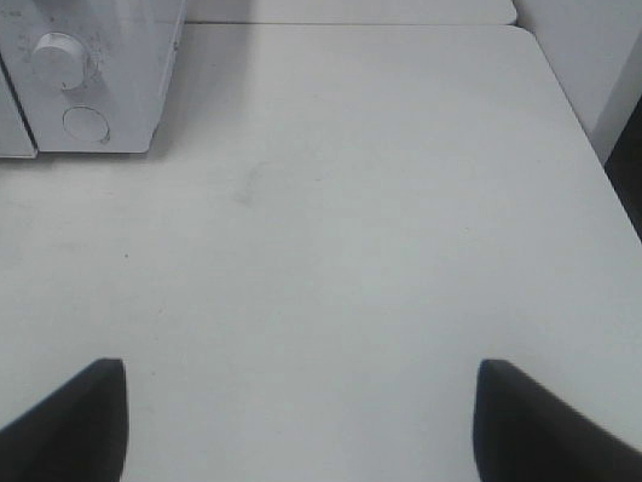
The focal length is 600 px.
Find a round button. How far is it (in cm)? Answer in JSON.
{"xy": [59, 55], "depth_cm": 42.7}
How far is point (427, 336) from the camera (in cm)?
41.2
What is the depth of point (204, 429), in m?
0.365
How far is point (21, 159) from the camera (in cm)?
53.1
